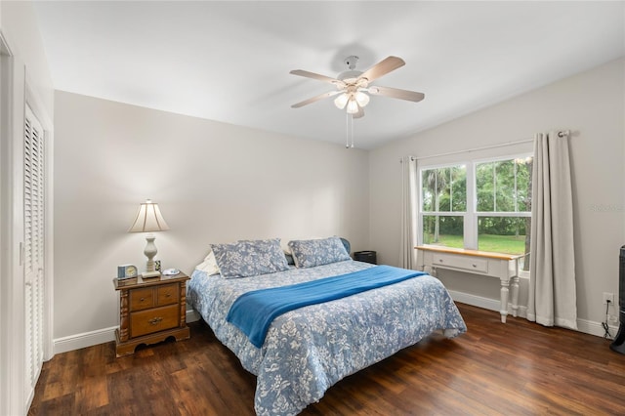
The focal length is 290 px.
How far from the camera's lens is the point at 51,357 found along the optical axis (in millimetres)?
2525

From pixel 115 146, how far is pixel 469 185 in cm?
427

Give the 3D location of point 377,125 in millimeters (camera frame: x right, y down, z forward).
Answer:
(916, -1164, 4125)

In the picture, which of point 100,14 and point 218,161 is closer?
point 100,14

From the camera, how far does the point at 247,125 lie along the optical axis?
3777 millimetres

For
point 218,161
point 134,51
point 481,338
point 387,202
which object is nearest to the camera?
point 134,51

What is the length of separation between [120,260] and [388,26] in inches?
127

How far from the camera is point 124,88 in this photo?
2.71 metres

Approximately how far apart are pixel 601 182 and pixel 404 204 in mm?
2175

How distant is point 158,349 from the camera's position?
8.94 ft

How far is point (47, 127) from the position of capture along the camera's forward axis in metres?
2.39

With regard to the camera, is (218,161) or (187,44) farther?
(218,161)

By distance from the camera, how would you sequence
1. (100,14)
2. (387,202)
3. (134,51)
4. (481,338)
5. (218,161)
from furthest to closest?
(387,202) → (218,161) → (481,338) → (134,51) → (100,14)

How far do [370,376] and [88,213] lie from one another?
292cm

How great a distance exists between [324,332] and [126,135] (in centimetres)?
272

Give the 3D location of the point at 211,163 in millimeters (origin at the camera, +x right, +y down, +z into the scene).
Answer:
(-1221, -537, 3533)

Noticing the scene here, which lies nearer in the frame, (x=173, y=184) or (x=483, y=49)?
(x=483, y=49)

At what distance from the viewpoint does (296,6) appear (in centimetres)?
195

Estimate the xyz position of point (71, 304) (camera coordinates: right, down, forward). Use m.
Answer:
(-2.24, 0.89, 2.72)

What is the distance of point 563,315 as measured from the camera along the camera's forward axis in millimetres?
3125

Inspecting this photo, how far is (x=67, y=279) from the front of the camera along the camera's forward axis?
8.87ft

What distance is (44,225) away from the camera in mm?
2410

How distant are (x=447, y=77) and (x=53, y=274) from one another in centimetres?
418
